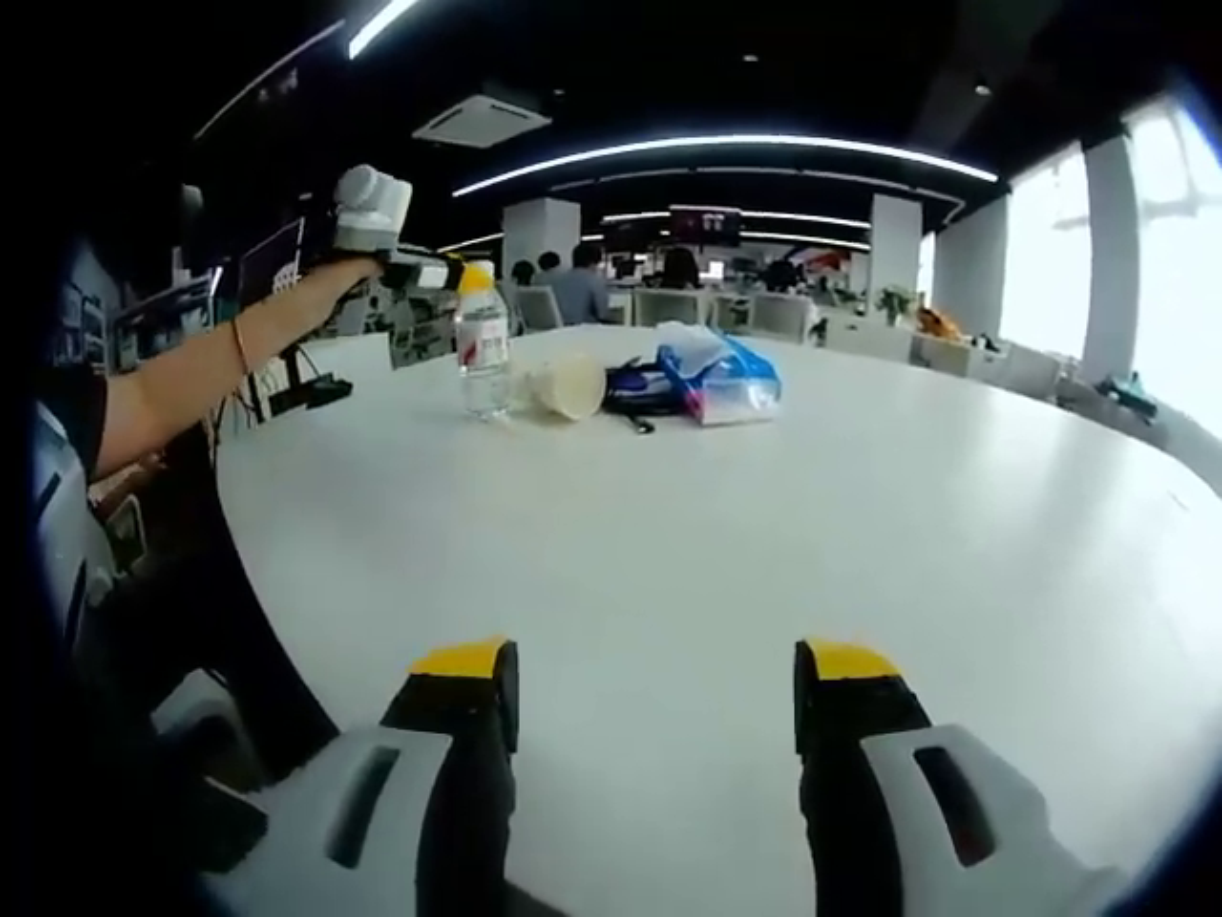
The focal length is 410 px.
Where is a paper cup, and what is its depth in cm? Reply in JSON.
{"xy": [569, 386], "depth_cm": 42.0}
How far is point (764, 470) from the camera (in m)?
0.338
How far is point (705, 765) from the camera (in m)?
0.120
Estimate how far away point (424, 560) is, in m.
0.223
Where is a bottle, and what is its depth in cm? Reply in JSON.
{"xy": [482, 323], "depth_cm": 37.2}
